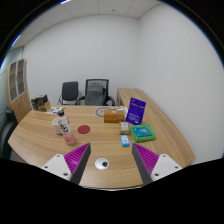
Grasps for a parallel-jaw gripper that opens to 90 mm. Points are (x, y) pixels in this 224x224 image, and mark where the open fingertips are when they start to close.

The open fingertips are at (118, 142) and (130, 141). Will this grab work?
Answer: Yes

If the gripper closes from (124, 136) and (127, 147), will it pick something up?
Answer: Yes

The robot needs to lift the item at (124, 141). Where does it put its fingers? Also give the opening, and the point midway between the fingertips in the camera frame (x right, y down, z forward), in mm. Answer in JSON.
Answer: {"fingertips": [[119, 141], [129, 140]], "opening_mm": 61, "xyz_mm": [73, 175, 499]}

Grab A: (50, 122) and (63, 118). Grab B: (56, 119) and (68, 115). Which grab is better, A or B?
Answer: B

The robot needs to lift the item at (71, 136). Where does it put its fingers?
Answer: [[55, 119], [69, 116]]

